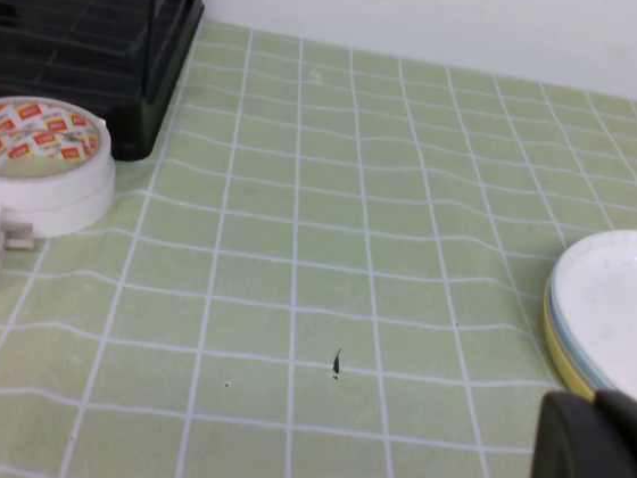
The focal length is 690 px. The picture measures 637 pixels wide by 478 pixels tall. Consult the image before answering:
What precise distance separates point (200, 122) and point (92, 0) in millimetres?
153

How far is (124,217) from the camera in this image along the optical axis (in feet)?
1.363

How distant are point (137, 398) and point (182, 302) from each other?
6.6cm

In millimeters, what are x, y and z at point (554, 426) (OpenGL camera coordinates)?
(36, -29, -106)

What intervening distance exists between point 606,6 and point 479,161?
26.7 centimetres

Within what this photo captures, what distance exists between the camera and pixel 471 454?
1.150 feet

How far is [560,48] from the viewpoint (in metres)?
0.714

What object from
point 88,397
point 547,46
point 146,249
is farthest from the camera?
point 547,46

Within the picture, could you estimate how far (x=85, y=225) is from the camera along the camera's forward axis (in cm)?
40.5

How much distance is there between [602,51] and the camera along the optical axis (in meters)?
0.718

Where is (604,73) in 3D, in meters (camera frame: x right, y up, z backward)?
(0.297, 0.172, -0.730)

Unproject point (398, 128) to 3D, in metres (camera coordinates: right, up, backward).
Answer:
(0.065, 0.090, -0.565)

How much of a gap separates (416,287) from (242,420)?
0.151m

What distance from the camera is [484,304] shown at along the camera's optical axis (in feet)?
1.429

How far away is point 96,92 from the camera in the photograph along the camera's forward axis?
1.521 ft

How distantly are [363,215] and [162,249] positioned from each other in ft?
0.465

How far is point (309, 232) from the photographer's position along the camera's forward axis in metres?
0.446

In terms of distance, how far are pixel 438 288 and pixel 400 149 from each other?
0.480ft

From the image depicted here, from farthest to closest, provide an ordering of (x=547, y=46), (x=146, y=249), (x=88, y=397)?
(x=547, y=46), (x=146, y=249), (x=88, y=397)

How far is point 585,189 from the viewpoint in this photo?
56.6 cm

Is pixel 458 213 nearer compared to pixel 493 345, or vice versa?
pixel 493 345

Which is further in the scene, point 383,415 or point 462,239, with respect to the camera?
point 462,239

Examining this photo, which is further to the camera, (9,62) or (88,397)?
(9,62)
